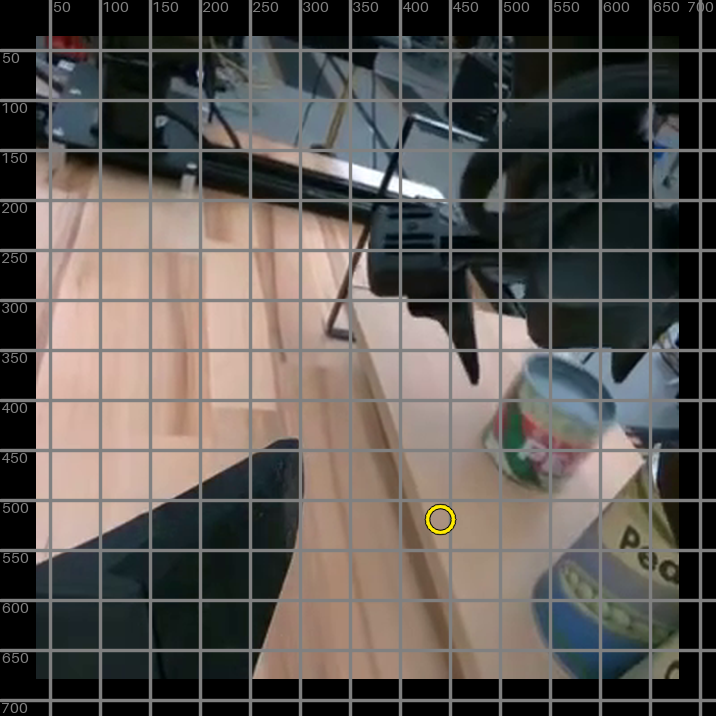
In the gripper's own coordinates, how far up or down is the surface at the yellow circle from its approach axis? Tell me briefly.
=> About 0.128 m down.
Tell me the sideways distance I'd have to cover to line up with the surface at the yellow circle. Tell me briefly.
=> It's 0.008 m left.
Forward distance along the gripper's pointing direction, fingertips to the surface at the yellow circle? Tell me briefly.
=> Roughly 0.159 m.
